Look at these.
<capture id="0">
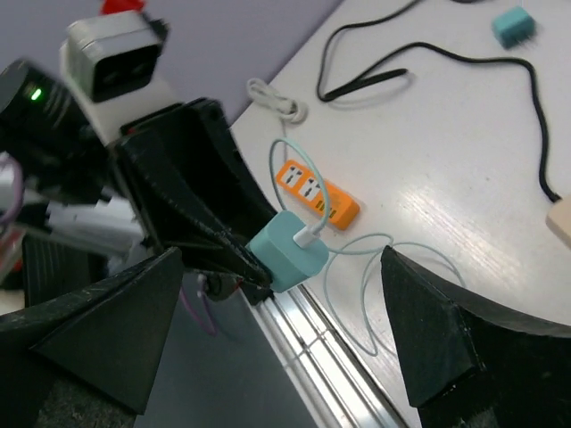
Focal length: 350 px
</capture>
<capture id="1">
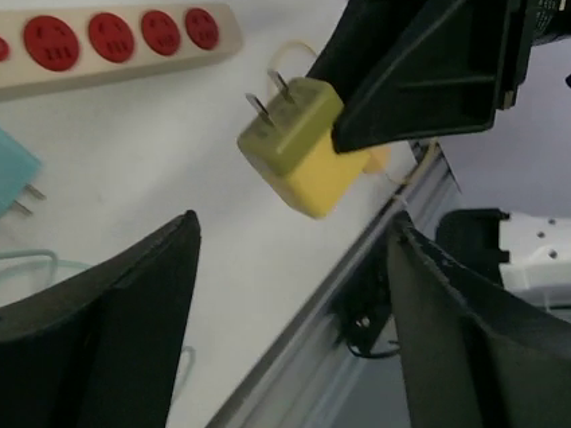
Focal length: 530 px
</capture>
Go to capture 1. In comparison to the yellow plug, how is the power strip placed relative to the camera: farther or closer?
farther

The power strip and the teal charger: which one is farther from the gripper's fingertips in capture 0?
the power strip

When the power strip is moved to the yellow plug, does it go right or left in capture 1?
right

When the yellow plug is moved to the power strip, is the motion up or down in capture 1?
up

